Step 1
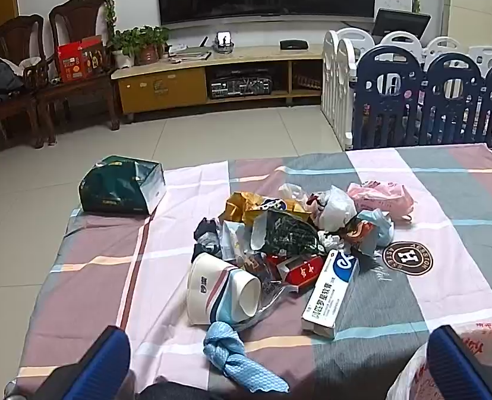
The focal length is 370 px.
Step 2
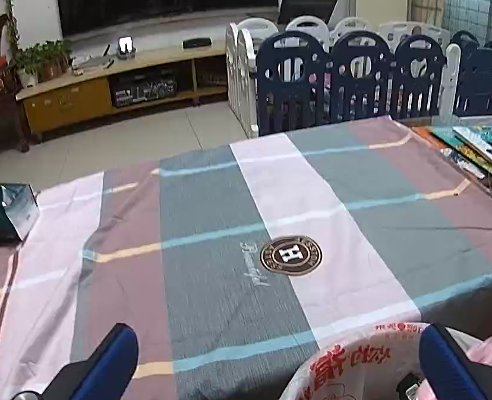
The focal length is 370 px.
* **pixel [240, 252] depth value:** 48.7 cm
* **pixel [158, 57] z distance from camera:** 224.5 cm
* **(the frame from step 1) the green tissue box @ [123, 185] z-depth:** 64.3 cm
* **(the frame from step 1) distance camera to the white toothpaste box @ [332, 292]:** 43.7 cm
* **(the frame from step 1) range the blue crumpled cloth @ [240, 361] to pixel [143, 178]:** 39.3 cm
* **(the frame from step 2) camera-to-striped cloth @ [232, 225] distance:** 53.8 cm
